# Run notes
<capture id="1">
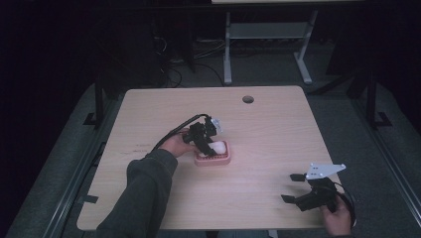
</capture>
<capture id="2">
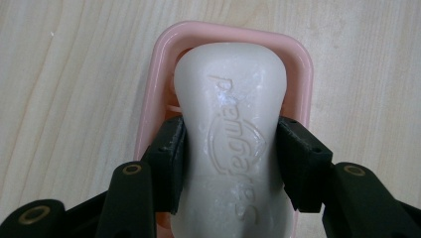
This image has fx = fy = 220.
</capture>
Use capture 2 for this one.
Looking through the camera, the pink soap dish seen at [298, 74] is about 11.2 cm away.
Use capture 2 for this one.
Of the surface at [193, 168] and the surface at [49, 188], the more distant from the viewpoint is the surface at [49, 188].
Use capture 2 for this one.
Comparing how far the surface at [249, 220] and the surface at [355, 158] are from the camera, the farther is the surface at [355, 158].
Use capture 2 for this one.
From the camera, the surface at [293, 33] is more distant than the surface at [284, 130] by 6.2 cm.
